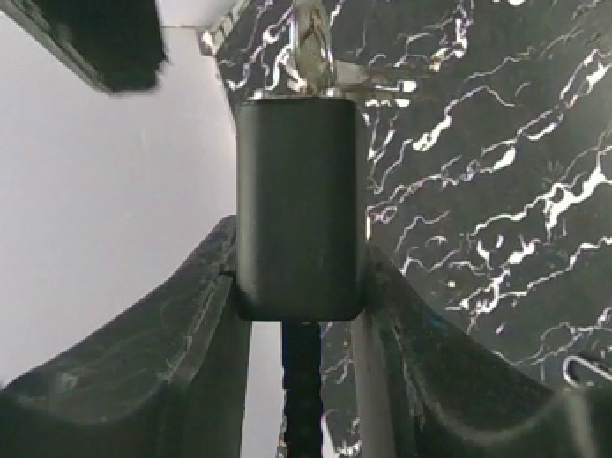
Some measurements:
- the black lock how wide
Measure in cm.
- 1.7 cm
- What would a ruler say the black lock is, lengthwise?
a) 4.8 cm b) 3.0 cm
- b) 3.0 cm
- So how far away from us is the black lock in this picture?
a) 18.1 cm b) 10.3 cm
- b) 10.3 cm
